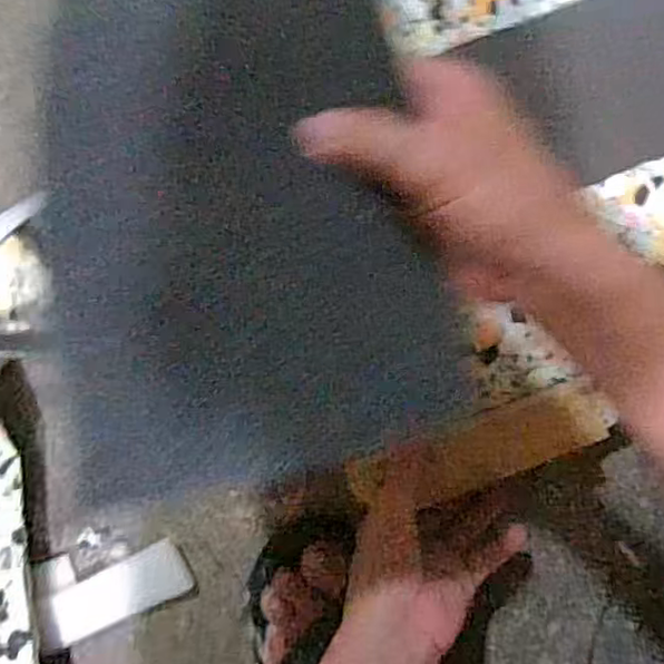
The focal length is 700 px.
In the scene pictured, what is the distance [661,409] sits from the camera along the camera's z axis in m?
0.26

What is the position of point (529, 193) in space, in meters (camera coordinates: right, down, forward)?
(0.073, -0.051, 0.246)

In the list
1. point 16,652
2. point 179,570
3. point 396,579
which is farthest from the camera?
point 179,570

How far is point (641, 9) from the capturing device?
0.48 m

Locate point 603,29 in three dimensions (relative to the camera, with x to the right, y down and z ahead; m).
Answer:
(0.204, -0.227, 0.484)

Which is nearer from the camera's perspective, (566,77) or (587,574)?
(566,77)

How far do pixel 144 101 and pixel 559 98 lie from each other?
1.010ft

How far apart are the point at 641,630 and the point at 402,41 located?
18.78 inches

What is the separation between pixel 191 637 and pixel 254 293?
0.830 feet

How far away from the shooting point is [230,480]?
545 millimetres

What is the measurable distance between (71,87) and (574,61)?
369 mm

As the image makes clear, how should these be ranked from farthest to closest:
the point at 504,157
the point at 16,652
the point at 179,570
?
1. the point at 179,570
2. the point at 16,652
3. the point at 504,157

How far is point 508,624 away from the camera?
1.781 feet

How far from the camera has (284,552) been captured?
525 mm

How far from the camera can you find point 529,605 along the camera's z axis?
544mm

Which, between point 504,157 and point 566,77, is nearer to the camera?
point 504,157

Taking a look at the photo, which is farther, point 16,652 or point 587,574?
point 587,574

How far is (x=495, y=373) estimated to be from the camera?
489 mm

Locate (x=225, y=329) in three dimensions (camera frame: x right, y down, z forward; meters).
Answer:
(-0.079, -0.004, 0.540)

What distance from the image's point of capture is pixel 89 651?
1.796 ft

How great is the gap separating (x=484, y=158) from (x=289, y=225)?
0.30 metres

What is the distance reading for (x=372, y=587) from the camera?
1.381 feet

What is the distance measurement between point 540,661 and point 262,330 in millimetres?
324
